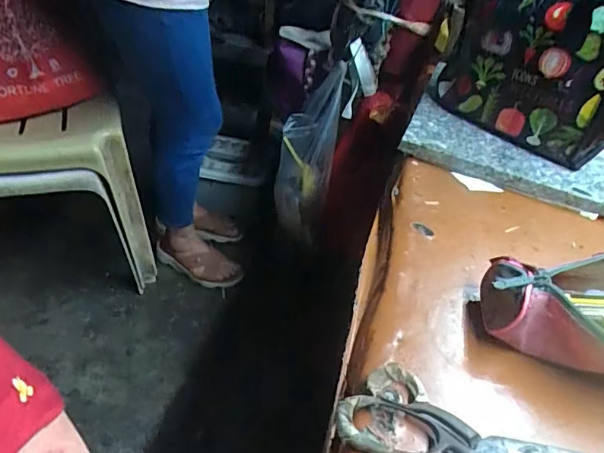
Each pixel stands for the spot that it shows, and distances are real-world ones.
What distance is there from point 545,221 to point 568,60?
185 millimetres

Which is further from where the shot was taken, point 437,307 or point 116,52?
point 116,52

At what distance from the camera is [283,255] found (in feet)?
4.106

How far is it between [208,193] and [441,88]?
32.99 inches

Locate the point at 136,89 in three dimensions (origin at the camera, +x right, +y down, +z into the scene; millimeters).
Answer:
(-371, -308, 1092)

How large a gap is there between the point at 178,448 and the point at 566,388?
28.96 inches

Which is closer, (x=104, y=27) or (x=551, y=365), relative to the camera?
(x=551, y=365)

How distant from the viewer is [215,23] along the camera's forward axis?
4.923 ft

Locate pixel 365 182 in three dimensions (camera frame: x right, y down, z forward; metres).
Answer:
(0.135, -0.095, 1.038)

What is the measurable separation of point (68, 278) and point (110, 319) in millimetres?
160

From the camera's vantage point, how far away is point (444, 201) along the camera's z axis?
0.563 metres

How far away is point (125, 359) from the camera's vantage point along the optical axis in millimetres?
1044

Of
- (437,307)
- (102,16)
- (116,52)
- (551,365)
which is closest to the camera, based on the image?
(551,365)

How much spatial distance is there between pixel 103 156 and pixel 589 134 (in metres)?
0.810

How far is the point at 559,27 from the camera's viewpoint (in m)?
0.549

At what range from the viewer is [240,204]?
1.340 metres

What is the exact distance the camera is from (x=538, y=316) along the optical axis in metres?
0.395

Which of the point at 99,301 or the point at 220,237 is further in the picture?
the point at 220,237

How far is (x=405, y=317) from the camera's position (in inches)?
17.12

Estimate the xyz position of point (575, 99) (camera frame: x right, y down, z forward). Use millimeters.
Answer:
(320, -149, 571)

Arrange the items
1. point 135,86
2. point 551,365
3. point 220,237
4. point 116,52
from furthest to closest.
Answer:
point 220,237, point 135,86, point 116,52, point 551,365

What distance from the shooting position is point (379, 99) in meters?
0.902

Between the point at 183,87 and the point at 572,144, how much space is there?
71.4cm
